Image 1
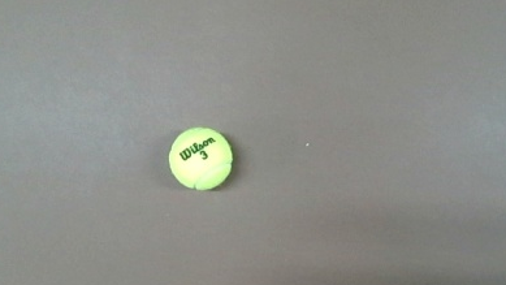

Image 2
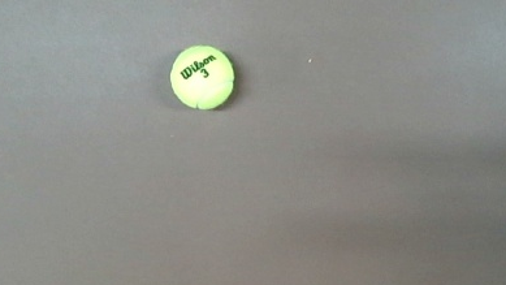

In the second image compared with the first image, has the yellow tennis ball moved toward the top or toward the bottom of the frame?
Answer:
toward the top
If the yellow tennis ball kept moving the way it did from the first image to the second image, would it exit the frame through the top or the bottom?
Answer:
the top
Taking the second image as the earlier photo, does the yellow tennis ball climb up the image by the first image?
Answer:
no
